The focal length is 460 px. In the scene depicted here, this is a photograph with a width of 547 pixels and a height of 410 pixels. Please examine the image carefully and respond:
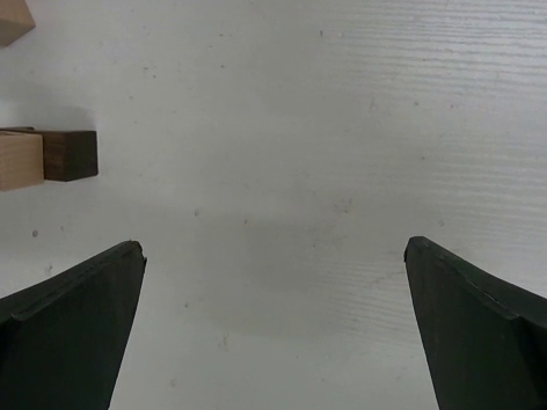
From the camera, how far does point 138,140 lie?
0.29 metres

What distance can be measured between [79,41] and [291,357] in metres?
0.24

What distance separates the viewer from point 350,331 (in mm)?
272

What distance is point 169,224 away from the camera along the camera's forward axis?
0.29m

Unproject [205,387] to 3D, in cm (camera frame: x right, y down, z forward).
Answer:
(-4.5, 12.2, 31.2)

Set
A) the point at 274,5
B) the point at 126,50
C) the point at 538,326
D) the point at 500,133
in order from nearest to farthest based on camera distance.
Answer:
the point at 538,326 → the point at 500,133 → the point at 274,5 → the point at 126,50

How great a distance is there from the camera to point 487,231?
237 mm

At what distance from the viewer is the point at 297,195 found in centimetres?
26.5

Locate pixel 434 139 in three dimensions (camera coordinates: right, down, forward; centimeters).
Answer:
(8.4, -3.4, 23.6)

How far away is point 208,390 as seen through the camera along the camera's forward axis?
1.025 ft

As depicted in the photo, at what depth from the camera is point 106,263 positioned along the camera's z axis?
12.4cm

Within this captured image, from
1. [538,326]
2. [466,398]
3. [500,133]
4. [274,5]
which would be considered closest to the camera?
[538,326]

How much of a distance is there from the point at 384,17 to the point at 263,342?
7.99 inches

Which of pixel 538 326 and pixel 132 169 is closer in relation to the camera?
pixel 538 326

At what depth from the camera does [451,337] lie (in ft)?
0.35

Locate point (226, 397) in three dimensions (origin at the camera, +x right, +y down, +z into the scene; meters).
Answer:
(-0.031, 0.128, 0.309)

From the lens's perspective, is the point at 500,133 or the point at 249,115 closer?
the point at 500,133

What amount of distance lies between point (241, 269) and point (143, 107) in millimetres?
117

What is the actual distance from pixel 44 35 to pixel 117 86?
0.06 meters

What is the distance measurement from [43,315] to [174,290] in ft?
0.70

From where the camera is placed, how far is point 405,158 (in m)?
0.24

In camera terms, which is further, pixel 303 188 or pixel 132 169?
pixel 132 169

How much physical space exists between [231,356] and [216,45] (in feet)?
0.64
